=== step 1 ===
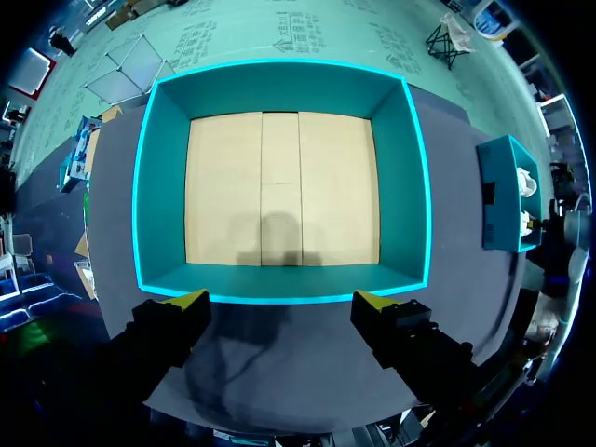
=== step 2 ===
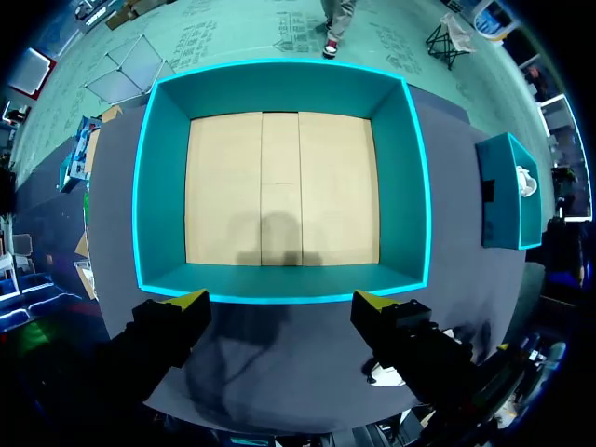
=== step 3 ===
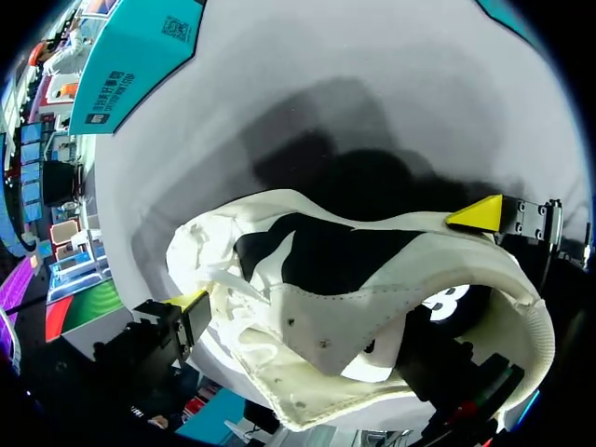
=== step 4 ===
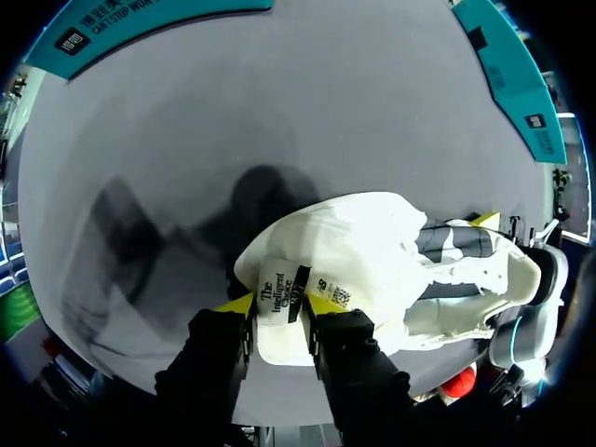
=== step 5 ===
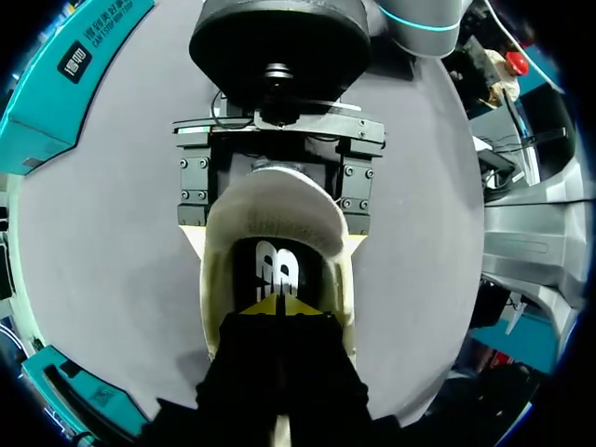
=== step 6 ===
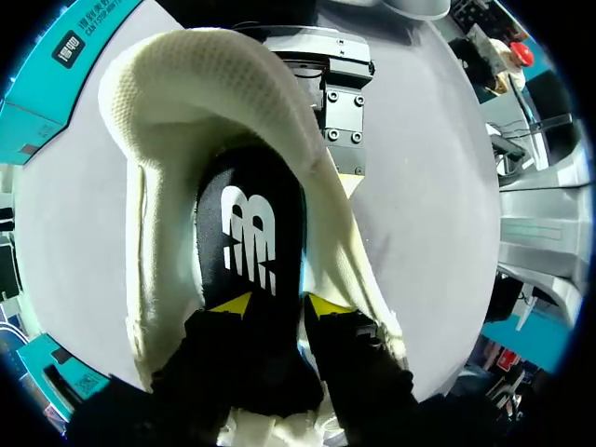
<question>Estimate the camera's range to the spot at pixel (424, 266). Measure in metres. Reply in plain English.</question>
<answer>Looking through the camera, the spot at pixel (424, 266) is about 0.153 m away.</answer>
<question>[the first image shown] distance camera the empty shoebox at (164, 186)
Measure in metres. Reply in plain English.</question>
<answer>Along the camera's viewing axis, the empty shoebox at (164, 186) is 0.246 m out.</answer>
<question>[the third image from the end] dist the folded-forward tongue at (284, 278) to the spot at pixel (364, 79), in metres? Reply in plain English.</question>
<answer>The segment joining the folded-forward tongue at (284, 278) and the spot at pixel (364, 79) has a length of 0.182 m.</answer>
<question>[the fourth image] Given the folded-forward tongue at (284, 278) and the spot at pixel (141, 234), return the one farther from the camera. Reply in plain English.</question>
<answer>In terms of distance to the camera, between the folded-forward tongue at (284, 278) and the spot at pixel (141, 234) the larger belongs to the spot at pixel (141, 234).</answer>
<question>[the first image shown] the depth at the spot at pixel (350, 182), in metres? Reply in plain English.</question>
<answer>In camera coordinates, the spot at pixel (350, 182) has a depth of 0.328 m.</answer>
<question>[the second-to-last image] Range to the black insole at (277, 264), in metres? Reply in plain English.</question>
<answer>The camera is separated from the black insole at (277, 264) by 0.126 m.</answer>
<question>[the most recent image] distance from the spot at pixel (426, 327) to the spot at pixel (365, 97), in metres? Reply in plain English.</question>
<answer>The distance separating the spot at pixel (426, 327) and the spot at pixel (365, 97) is roughly 0.245 m.</answer>
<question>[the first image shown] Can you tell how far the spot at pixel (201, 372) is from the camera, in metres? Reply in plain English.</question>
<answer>The photo places the spot at pixel (201, 372) at a depth of 0.336 m.</answer>
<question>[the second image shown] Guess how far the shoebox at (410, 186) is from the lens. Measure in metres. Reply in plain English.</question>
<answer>The range from the camera to the shoebox at (410, 186) is 0.232 m.</answer>
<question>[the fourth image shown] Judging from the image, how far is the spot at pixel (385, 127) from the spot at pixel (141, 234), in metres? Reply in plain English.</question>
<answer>The spot at pixel (385, 127) and the spot at pixel (141, 234) sit about 0.242 m from each other.</answer>
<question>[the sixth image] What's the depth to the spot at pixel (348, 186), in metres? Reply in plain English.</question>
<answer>The photo places the spot at pixel (348, 186) at a depth of 0.092 m.</answer>
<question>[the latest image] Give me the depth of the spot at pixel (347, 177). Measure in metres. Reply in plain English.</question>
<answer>From where the picture was taken, the spot at pixel (347, 177) is about 0.089 m away.</answer>
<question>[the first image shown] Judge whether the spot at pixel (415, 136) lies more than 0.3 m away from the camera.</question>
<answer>No.</answer>
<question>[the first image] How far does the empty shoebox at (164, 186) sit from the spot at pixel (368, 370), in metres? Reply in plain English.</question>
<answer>The spot at pixel (368, 370) and the empty shoebox at (164, 186) are 0.561 m apart.</answer>
